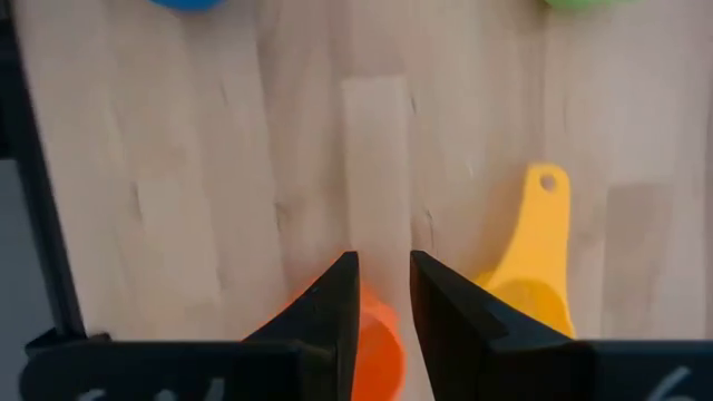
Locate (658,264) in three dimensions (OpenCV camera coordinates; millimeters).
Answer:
(226, 45, 262)

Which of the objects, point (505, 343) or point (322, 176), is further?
point (322, 176)

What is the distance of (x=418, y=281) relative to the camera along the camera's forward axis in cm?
9.5

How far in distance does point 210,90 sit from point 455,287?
214 millimetres

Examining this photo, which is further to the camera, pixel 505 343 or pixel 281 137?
pixel 281 137

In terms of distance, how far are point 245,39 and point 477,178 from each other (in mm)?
178

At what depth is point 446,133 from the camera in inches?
9.53

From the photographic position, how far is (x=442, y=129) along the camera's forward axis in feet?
0.793

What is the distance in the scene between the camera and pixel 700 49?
0.236 m

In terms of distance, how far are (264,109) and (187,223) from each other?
9.5 cm

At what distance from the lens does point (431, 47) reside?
0.232 meters

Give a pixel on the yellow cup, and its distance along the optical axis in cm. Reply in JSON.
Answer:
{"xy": [533, 277], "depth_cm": 22.6}

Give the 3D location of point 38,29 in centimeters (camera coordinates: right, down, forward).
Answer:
(-19.7, -11.0, 22.5)

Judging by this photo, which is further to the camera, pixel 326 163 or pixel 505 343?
pixel 326 163

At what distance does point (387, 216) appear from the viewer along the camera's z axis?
0.824 feet

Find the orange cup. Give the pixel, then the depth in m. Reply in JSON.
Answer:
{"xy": [377, 345], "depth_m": 0.242}

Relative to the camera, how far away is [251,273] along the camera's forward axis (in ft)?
0.841

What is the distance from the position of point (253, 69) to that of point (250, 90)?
0.53 inches

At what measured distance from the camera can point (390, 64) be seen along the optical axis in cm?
23.3
